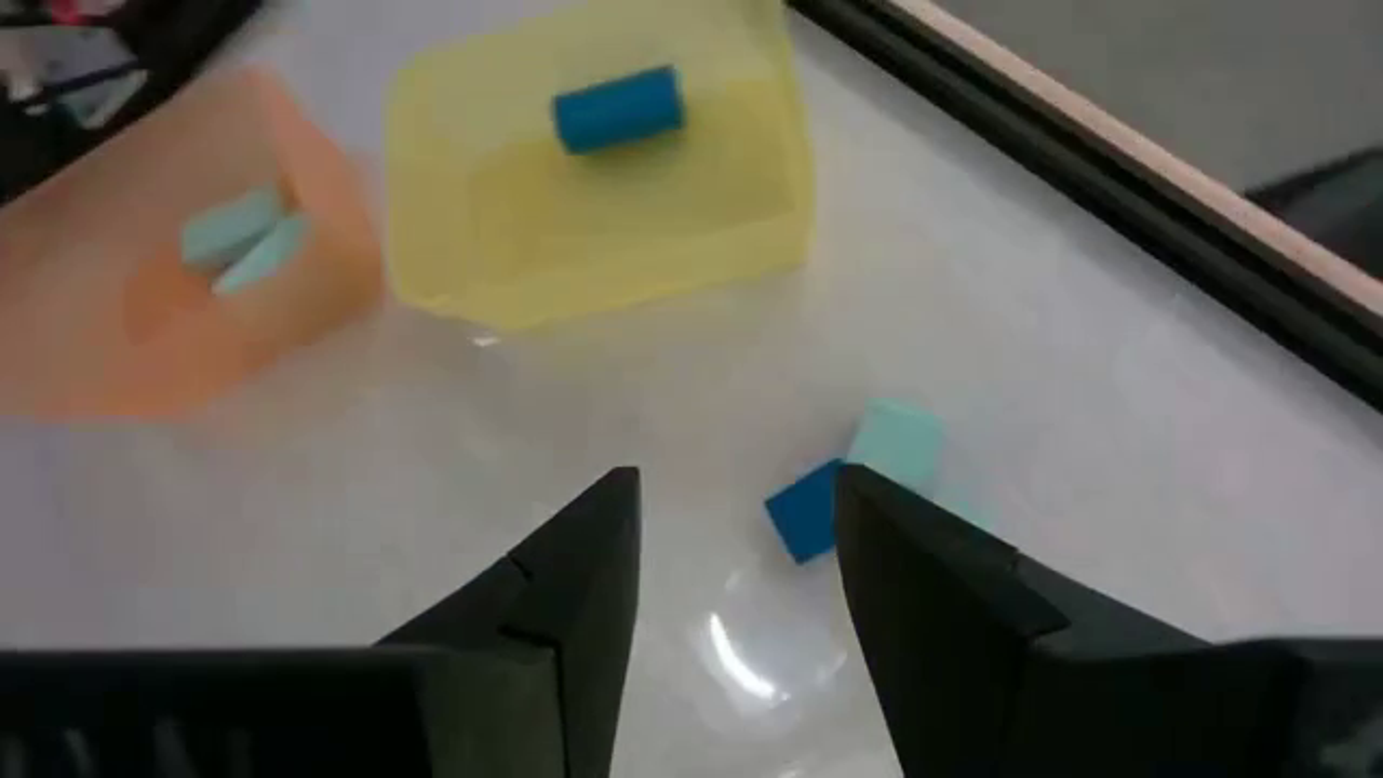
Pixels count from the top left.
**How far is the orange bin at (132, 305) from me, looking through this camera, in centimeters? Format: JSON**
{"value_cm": 41.9}

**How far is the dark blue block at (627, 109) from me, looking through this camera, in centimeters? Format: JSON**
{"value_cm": 34.2}

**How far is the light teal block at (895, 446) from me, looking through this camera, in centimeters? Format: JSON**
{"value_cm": 27.7}

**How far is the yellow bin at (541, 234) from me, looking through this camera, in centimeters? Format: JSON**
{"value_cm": 37.0}

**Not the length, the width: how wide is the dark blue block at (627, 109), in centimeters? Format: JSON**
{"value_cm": 2.8}

